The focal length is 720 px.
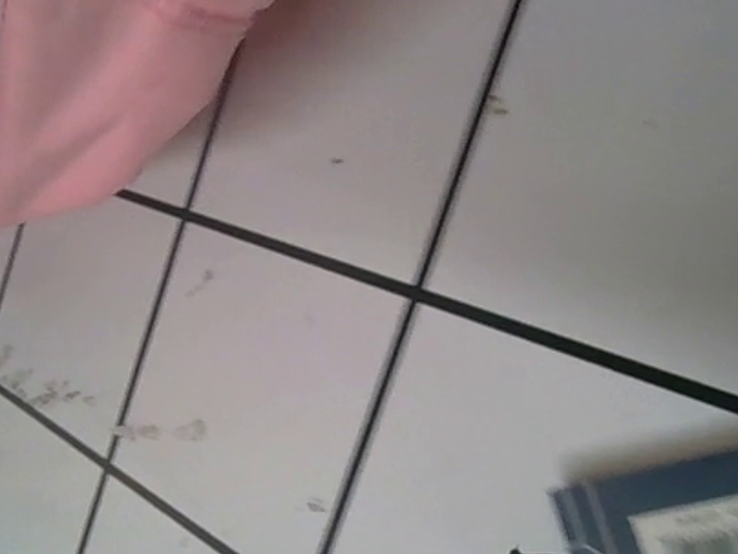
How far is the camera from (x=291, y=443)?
0.22 m

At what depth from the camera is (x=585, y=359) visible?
0.18 metres

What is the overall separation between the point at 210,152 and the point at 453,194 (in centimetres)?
9.8

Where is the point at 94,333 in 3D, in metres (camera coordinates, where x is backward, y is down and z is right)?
(-0.277, 0.022, -0.109)

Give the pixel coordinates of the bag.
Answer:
(37, 48)

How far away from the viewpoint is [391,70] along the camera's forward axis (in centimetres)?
22.7

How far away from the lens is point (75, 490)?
0.27m

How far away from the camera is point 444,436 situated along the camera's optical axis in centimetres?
19.9

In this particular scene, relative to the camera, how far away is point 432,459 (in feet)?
0.65

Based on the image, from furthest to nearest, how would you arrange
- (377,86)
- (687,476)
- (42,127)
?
(377,86) → (42,127) → (687,476)

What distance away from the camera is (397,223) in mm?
217

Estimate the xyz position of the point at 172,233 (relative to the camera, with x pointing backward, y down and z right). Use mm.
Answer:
(-264, -16, -73)

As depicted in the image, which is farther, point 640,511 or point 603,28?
point 603,28

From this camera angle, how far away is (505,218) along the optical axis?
0.20m

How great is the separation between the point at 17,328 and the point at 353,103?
0.18 metres

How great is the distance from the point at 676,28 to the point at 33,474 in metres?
0.27

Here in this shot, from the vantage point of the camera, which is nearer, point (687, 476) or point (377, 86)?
point (687, 476)

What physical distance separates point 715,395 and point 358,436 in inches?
3.68
